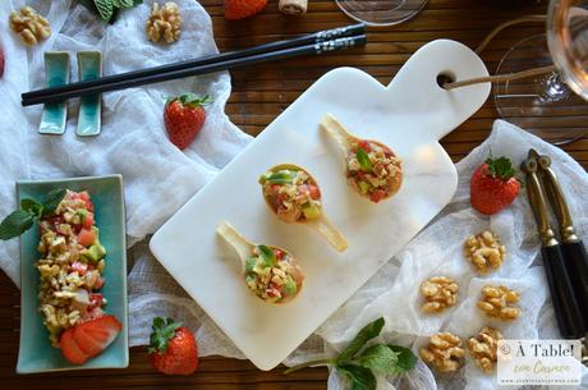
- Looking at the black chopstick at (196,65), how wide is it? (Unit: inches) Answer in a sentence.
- Width-wise, the black chopstick at (196,65) comes in at 0.3in.
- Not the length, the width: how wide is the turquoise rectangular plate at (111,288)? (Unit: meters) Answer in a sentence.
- The estimated width of the turquoise rectangular plate at (111,288) is 0.068m.
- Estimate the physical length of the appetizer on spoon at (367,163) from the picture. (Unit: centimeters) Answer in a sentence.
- End to end, the appetizer on spoon at (367,163) spans about 6.8cm.
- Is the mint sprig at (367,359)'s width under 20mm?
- no
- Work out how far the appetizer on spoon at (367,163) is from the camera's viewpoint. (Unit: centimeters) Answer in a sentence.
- In this image, the depth of the appetizer on spoon at (367,163) is roughly 66.5cm.
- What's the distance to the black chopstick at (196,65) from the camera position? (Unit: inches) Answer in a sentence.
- The black chopstick at (196,65) lies at roughly 27.1in from the camera.
